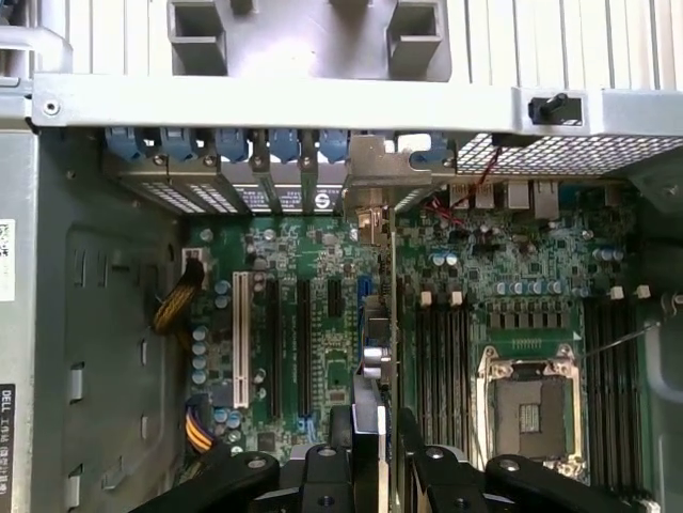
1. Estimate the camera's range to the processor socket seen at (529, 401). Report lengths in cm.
Roughly 28.9 cm.
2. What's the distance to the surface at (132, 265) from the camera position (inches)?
Roughly 8.1 in.
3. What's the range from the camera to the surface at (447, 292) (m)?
About 0.287 m.
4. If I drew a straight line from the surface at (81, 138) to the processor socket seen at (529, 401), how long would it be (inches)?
About 11.8 in apart.
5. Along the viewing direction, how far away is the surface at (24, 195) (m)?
It's roughly 0.130 m from the lens.
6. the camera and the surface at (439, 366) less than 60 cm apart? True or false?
True.
